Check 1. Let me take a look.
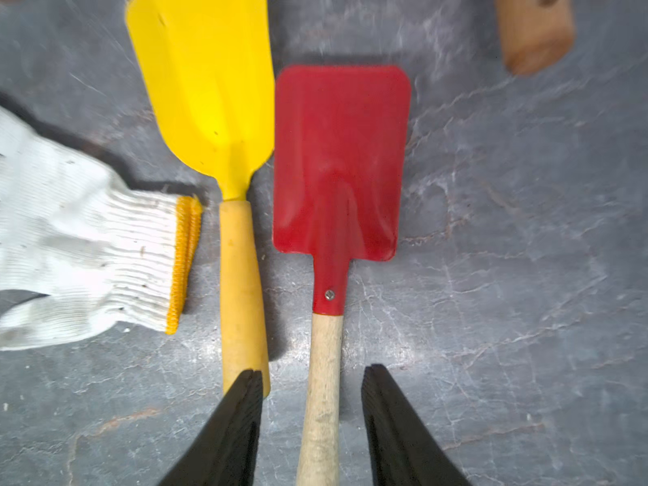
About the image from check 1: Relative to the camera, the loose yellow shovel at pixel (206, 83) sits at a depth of 15 centimetres.
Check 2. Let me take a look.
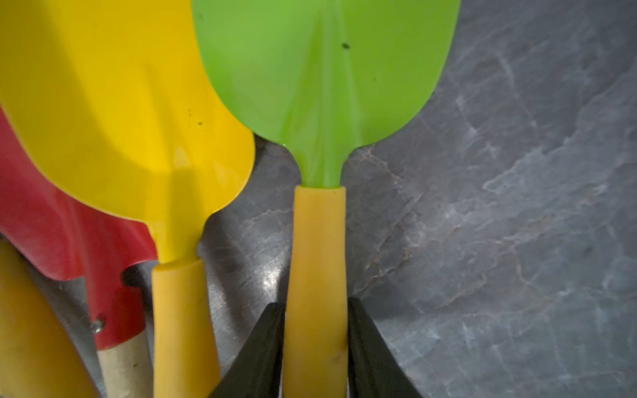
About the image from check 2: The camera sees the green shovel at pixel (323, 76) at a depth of 7 centimetres.
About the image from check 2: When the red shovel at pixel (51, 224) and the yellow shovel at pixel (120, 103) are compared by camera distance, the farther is the red shovel.
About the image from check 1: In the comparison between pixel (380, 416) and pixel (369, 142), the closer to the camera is pixel (380, 416).
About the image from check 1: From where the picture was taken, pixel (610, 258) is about 15 centimetres away.
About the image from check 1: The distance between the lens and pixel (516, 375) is 16 centimetres.
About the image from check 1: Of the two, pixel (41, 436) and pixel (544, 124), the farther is pixel (41, 436).
